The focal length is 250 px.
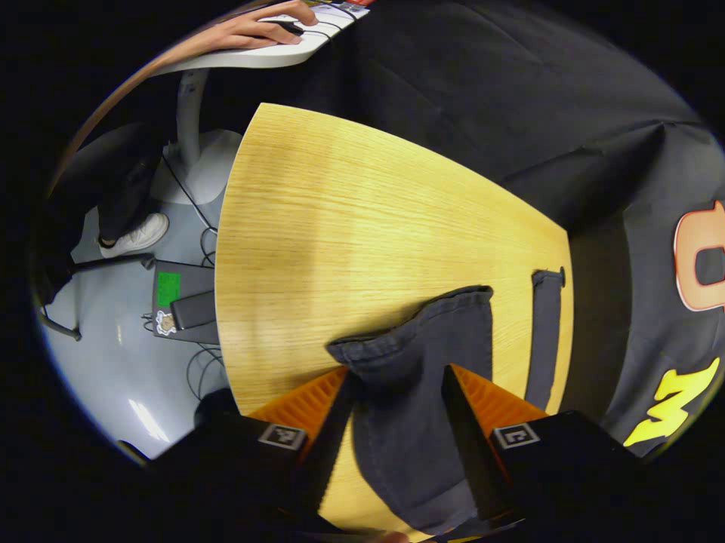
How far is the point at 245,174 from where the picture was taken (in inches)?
4.89

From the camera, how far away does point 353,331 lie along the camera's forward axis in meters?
0.154

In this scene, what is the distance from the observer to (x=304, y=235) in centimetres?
14.4

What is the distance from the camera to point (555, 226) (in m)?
0.447

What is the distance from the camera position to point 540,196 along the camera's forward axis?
1.877ft

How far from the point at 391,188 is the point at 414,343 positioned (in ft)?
0.450

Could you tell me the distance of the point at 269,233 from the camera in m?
0.132

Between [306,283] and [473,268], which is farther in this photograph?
[473,268]

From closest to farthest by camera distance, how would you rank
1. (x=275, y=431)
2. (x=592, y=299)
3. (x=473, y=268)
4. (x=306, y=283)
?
(x=275, y=431) → (x=306, y=283) → (x=473, y=268) → (x=592, y=299)

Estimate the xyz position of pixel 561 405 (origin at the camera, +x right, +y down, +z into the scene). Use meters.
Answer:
(0.621, 0.506, 0.465)

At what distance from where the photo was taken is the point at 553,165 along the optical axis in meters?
0.472

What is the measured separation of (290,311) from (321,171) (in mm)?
105

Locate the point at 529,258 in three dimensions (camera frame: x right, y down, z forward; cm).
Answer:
(26.5, -2.6, 32.0)

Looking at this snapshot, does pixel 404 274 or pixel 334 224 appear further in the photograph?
pixel 404 274

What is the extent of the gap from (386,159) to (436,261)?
0.110 metres

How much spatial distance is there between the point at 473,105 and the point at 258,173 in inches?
25.22

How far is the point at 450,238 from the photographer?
215 mm

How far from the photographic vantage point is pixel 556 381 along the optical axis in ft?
1.312

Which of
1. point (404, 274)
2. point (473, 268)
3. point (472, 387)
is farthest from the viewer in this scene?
point (473, 268)

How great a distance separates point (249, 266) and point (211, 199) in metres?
1.037

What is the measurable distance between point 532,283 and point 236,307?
1.281 ft

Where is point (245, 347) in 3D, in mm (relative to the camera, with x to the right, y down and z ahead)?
(-66, 46, 118)

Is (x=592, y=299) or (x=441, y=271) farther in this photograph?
(x=592, y=299)
